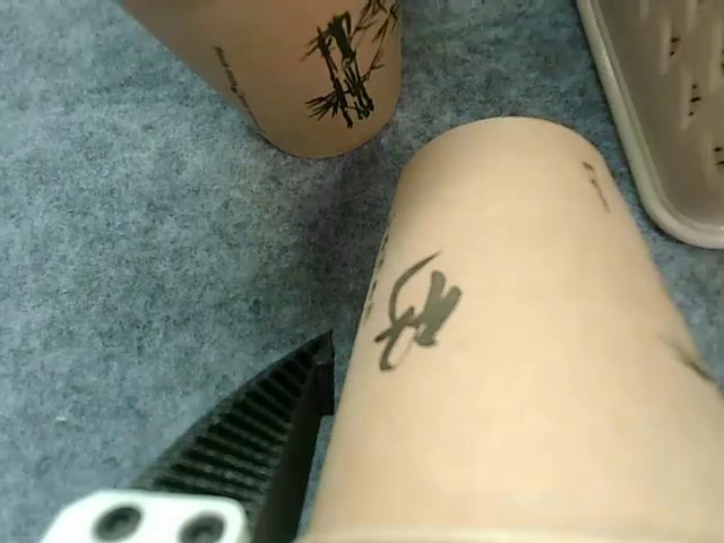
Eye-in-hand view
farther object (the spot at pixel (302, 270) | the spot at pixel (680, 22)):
the spot at pixel (302, 270)
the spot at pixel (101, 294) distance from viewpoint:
173 millimetres
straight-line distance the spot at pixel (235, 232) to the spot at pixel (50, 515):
103 millimetres
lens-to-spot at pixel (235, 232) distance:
170 millimetres
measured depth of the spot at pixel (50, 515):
155 millimetres
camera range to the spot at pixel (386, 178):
164 millimetres
